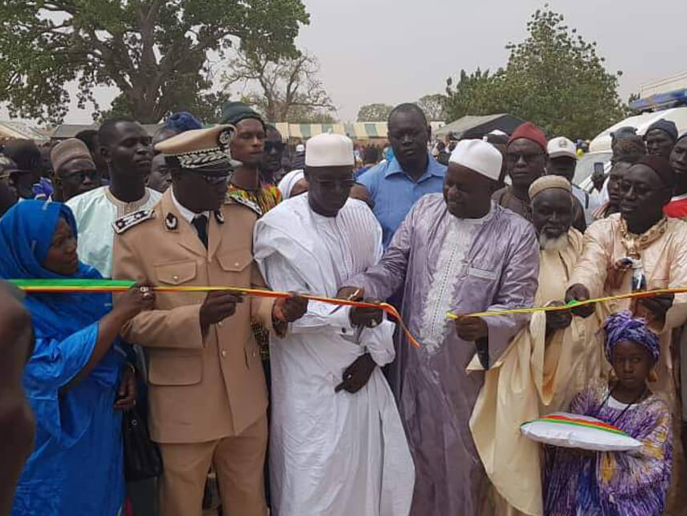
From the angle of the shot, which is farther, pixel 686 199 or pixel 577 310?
pixel 686 199

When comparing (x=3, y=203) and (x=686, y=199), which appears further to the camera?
(x=686, y=199)

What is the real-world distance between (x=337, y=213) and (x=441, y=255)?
579 mm

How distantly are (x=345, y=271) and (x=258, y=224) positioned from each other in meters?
0.50

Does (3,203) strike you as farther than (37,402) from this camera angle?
Yes

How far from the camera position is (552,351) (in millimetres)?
3751

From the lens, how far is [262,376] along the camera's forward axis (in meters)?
3.70

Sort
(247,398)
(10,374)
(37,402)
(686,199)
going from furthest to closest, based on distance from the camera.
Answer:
(686,199), (247,398), (37,402), (10,374)

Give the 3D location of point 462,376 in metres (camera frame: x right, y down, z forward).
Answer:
(0.61, 0.60, 3.78)

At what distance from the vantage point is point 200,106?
3405 centimetres

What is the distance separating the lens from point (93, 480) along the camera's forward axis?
3.24 meters

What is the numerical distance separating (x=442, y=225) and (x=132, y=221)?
1553mm

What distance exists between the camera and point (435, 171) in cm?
533

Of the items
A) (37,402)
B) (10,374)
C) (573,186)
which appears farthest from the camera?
(573,186)

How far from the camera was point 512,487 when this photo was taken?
141 inches

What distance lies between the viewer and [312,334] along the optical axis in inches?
145

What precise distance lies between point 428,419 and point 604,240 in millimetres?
1369

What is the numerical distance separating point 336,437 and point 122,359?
42.2 inches

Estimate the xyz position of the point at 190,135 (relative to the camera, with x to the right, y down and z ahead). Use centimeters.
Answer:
(-70, -56, 345)

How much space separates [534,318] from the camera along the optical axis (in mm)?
3651

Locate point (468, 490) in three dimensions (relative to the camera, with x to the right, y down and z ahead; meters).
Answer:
(0.63, 1.17, 3.76)

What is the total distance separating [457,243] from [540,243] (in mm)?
544

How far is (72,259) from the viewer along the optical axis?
10.4 feet
